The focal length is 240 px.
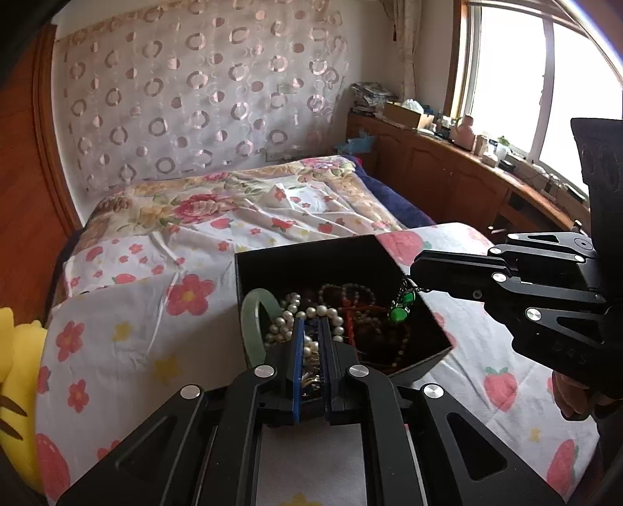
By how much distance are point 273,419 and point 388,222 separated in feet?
2.877

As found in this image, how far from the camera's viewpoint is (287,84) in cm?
146.4

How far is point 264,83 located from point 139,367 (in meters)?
1.929

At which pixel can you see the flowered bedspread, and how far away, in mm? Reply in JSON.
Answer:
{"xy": [136, 311], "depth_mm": 198}

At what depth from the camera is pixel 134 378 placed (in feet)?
0.482

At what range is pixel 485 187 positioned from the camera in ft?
3.272

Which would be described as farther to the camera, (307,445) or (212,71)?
(212,71)

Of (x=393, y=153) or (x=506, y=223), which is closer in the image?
(x=506, y=223)

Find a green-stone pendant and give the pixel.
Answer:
(402,305)

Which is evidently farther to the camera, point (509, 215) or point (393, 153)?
point (393, 153)

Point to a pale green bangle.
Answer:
(255, 315)

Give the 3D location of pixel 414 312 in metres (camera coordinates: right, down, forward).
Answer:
(0.079, 0.037, 0.170)

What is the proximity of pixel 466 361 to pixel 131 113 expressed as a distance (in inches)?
81.20

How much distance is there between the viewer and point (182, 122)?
4.378ft

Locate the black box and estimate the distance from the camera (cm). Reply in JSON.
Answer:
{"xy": [303, 269], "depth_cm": 21.1}

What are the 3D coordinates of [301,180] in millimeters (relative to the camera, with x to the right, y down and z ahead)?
(-44, -402, 1091)

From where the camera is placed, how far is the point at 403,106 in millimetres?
1357

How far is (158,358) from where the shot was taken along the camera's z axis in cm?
16.7

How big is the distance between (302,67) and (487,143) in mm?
1447

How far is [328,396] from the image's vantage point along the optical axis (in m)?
0.072

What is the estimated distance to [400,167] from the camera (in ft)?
5.064
